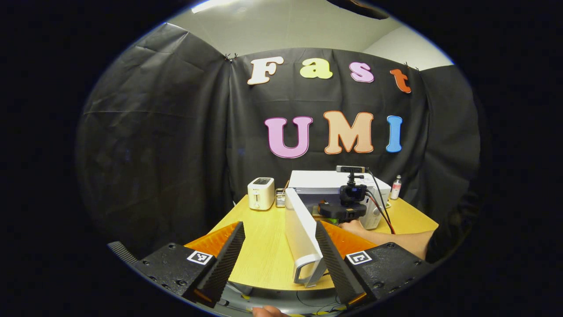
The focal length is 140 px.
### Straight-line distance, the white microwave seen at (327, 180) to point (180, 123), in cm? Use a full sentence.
The vector from the white microwave seen at (327, 180) to point (180, 123) has a length of 73.8 cm.

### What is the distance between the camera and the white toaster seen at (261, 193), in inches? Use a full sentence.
The white toaster seen at (261, 193) has a depth from the camera of 27.2 in.

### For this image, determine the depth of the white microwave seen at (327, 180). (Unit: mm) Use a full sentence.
The camera is separated from the white microwave seen at (327, 180) by 534 mm.

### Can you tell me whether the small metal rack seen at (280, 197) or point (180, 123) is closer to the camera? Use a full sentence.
Depth-wise, of the small metal rack seen at (280, 197) and point (180, 123), the nearer is point (180, 123).

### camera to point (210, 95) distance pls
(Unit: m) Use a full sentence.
The camera sees point (210, 95) at a depth of 0.718 m.

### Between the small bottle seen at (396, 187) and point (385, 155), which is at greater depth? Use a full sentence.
Of the small bottle seen at (396, 187) and point (385, 155), the one sitting further away is point (385, 155).

